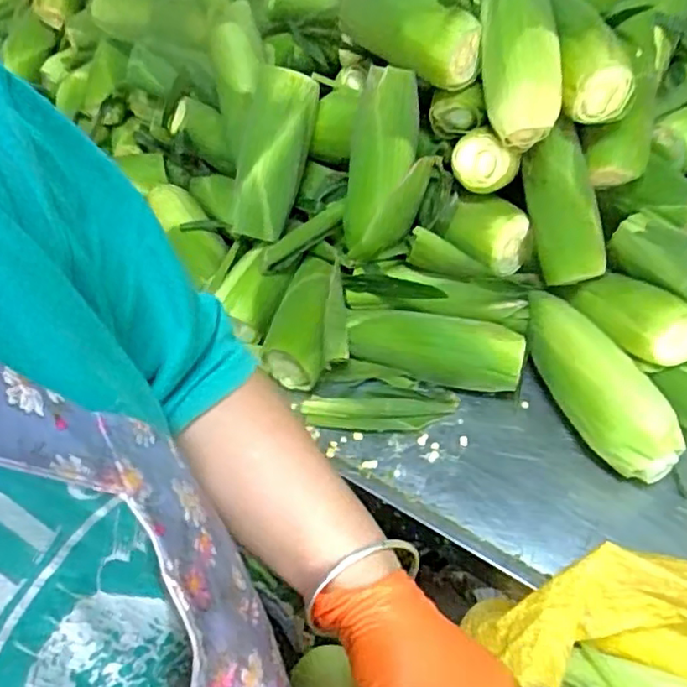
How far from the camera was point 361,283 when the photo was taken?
2.237 feet

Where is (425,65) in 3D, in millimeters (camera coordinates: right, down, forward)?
(86, -292, 664)

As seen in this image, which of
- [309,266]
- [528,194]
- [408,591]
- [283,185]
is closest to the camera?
[408,591]

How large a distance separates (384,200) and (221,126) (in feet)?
0.873

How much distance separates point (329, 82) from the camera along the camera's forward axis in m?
0.756

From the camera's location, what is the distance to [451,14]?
59.5cm

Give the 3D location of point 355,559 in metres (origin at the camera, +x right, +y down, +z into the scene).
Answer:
(0.006, 0.111, 0.320)

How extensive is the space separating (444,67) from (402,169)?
0.383 ft

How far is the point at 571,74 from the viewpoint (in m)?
0.576

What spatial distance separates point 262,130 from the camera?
85.3cm

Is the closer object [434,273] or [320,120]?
[434,273]

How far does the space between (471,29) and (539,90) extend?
0.314 ft

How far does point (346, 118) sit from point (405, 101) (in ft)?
0.426

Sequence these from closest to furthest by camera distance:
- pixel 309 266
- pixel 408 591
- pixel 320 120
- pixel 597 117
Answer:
pixel 408 591 < pixel 597 117 < pixel 309 266 < pixel 320 120

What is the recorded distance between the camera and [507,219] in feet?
2.059

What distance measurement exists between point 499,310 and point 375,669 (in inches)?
17.18

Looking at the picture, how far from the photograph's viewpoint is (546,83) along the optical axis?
0.570 m

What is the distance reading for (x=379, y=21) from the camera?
69.8 centimetres

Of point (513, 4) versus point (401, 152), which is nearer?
point (513, 4)

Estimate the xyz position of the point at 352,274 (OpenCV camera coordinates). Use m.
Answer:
(0.010, -0.075, 0.689)

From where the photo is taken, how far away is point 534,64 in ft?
1.915

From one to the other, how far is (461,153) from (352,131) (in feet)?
0.690

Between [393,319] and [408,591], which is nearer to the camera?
[408,591]
